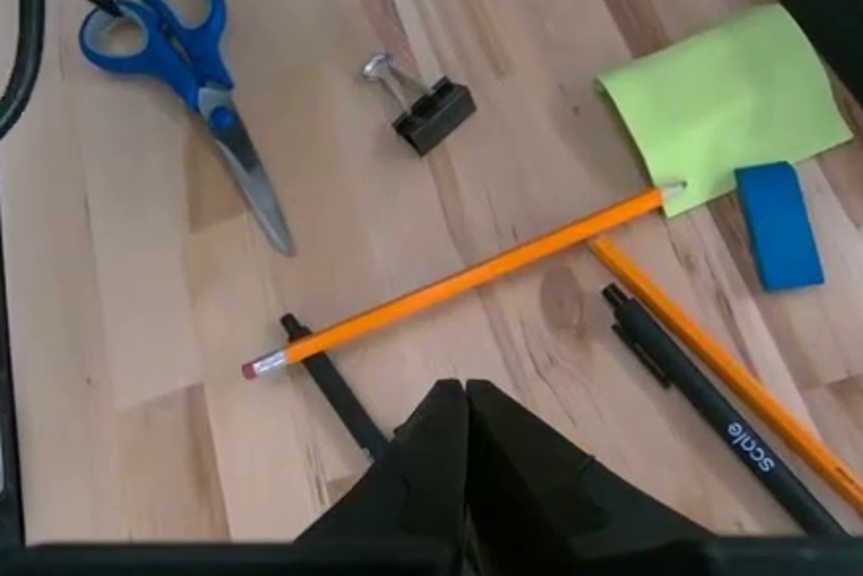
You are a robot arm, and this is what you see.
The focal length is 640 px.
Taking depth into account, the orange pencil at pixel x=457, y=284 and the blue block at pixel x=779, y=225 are twelve centimetres apart.
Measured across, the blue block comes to two centimetres.
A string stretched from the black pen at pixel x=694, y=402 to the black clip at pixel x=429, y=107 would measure sixteen centimetres.
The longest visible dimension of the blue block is five centimetres.
